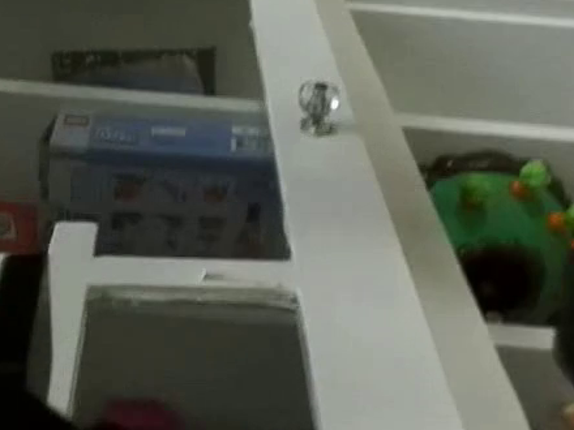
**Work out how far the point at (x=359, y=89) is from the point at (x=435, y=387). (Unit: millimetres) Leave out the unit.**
404

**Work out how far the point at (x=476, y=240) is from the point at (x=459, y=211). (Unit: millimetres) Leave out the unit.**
26

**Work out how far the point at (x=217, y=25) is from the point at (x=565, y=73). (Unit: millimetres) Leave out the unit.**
401

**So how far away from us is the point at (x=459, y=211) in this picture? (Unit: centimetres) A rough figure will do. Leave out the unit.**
82

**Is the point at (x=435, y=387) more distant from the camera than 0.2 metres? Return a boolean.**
true

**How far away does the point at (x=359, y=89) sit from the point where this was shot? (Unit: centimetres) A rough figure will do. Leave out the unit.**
81

